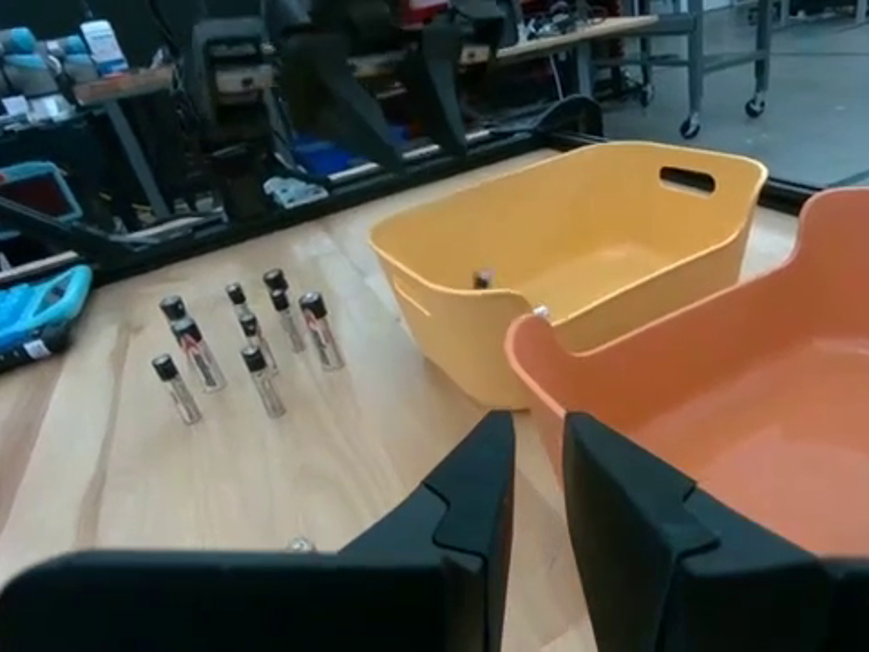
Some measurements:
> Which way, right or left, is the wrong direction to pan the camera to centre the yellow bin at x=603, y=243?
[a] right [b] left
b
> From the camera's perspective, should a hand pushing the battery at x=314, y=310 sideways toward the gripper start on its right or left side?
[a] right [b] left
b
